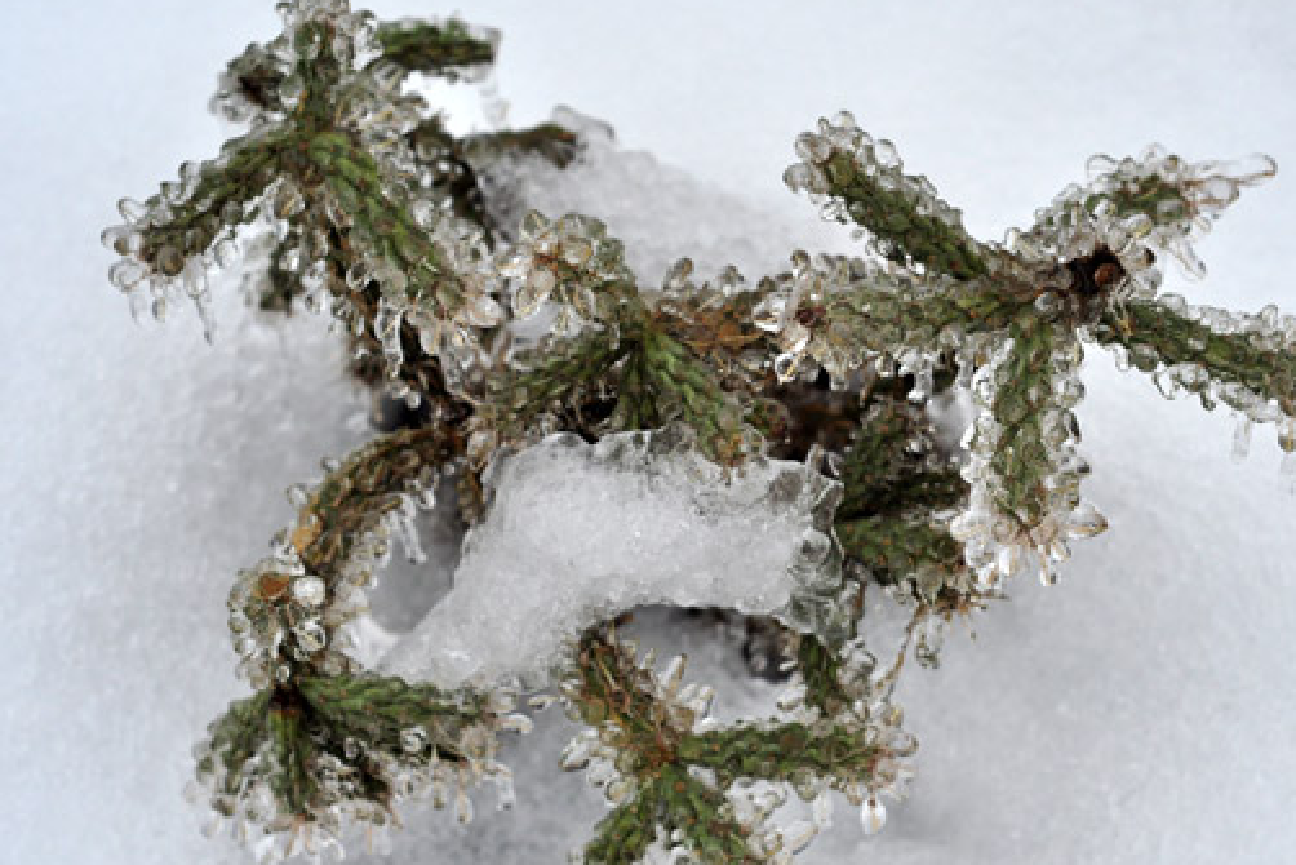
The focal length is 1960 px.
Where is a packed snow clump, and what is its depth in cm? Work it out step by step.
Pixel: (620, 553)
Endpoints: (383, 662), (837, 497)
Apparent size = √((837 - 383)² + (662 - 497)²) = 483 px
Real size ≈ 9.5 cm
Depth = focal length × real size / apparent size = 1960 × 9.5 / 483 = 38.6 cm
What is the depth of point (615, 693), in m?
0.38
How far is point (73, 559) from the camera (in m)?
0.43
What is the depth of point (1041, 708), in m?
0.44
